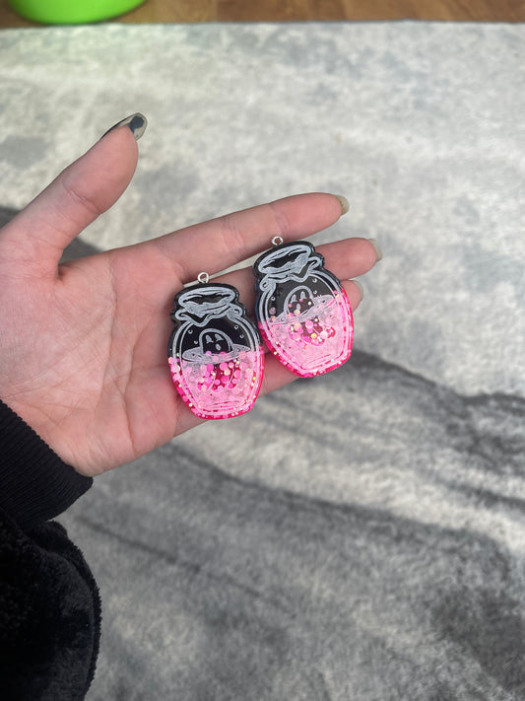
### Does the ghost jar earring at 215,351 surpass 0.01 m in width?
Yes

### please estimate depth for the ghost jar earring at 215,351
I'd estimate 33.9 cm.

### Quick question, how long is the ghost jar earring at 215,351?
It comes to about 5.2 cm.

